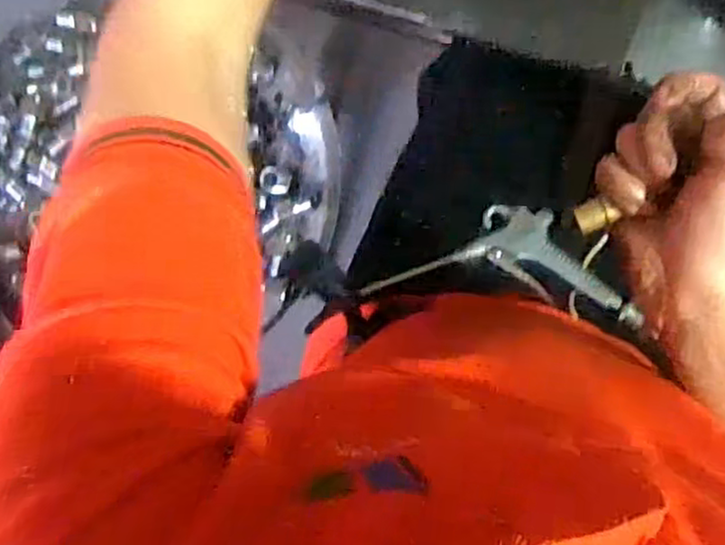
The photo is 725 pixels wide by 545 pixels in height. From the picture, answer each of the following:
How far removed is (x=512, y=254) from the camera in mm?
588

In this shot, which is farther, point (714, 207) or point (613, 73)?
point (613, 73)

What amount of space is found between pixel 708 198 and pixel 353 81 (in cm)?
41.8

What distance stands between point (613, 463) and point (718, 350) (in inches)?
4.03

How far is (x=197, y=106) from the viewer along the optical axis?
0.301 metres

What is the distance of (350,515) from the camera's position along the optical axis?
229 mm

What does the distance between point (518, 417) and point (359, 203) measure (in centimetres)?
40.1

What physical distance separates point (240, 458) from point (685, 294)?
0.235 metres

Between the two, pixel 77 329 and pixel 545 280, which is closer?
pixel 77 329

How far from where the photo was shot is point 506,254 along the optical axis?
1.933ft

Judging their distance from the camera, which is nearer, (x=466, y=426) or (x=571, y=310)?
(x=466, y=426)

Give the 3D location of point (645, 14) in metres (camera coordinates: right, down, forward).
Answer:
(0.178, -0.162, 0.447)

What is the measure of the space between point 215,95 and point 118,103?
4.6cm

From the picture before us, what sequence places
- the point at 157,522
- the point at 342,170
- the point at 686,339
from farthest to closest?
1. the point at 342,170
2. the point at 686,339
3. the point at 157,522

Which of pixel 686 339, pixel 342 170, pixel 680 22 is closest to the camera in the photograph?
pixel 686 339

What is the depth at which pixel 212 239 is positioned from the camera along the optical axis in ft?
0.863

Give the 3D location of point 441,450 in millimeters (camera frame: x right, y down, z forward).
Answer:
(31, 70, 278)

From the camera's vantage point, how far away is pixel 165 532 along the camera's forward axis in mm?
192

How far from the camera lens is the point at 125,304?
9.26 inches

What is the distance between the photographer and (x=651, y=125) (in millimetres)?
335

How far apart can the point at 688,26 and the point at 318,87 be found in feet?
1.102

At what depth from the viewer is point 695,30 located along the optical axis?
446mm

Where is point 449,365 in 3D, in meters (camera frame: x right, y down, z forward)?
(0.048, 0.051, 0.389)
